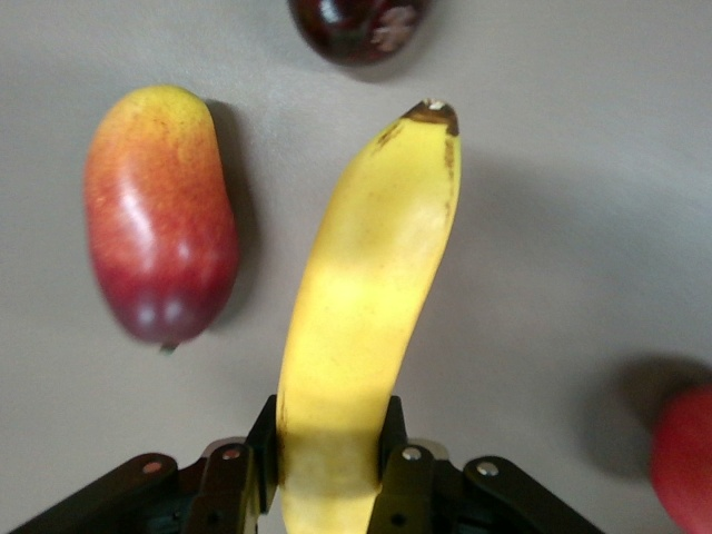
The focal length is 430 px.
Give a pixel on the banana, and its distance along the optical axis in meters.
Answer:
[374,278], 0.112 meters

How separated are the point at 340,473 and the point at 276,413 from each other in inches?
1.22

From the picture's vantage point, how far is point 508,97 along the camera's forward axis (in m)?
0.20

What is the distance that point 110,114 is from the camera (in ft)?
0.59

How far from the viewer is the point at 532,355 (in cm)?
23.3

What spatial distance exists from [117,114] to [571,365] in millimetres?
251

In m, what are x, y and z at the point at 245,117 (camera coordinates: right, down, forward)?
(-0.058, -0.079, 0.219)

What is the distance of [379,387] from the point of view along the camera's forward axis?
12.0 cm

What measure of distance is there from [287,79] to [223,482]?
183 millimetres

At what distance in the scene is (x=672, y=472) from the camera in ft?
0.65

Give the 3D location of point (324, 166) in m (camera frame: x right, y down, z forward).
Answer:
(-0.018, -0.054, 0.221)

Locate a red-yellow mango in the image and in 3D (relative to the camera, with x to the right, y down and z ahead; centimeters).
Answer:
(159, 213), at (-8.4, -2.5, 18.0)

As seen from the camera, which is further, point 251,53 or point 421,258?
point 251,53

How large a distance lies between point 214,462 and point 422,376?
151mm

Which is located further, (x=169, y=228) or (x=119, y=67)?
(x=119, y=67)

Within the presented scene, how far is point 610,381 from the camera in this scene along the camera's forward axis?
23.1cm

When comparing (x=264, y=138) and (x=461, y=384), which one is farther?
(x=461, y=384)

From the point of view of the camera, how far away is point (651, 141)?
7.90 inches

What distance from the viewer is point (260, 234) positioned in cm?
23.4
